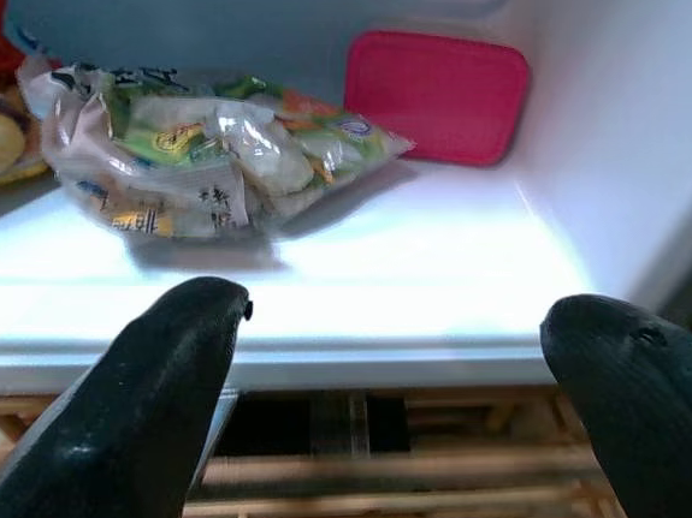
Say which is nearer to the lens: the surface at column 89, row 72 or the surface at column 650, row 483.
the surface at column 650, row 483
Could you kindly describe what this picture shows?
Two dark gripper fingers are spread apart in front of a white surface holding a crinkled plastic packet with colourful printing and a pinkish-red rounded rectangular object, with part of another item at the left edge.
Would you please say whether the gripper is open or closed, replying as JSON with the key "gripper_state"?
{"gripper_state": "open"}
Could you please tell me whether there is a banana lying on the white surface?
No, there is no banana on the white surface.
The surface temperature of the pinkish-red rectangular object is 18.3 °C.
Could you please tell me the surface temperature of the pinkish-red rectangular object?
It is 18.3 °C.
